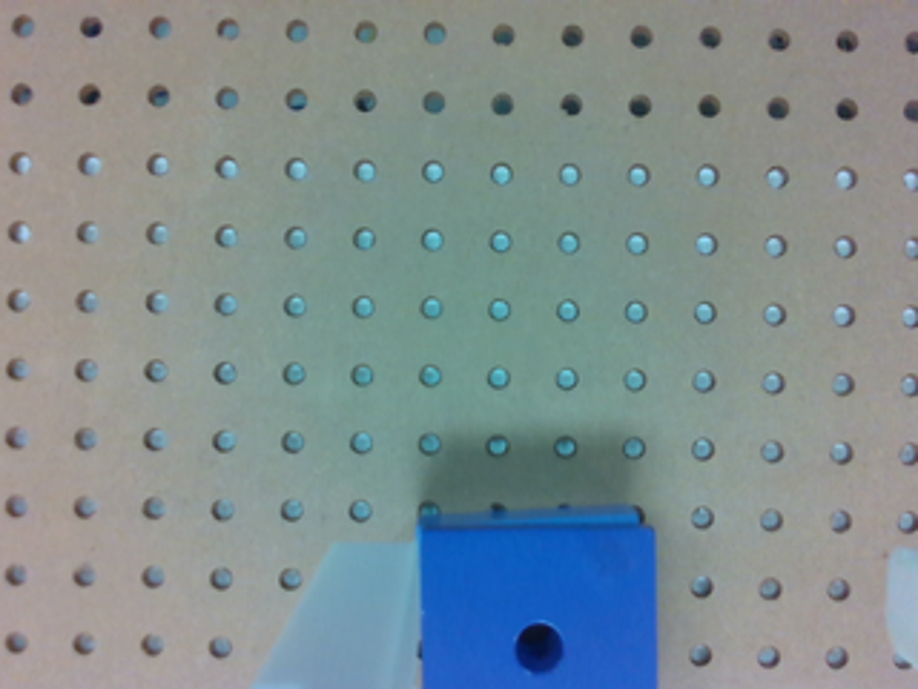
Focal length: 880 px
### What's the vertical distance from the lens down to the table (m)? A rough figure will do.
0.33

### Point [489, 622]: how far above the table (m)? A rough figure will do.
0.03

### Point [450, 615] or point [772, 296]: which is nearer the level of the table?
point [772, 296]

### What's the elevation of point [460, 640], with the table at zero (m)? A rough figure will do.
0.03

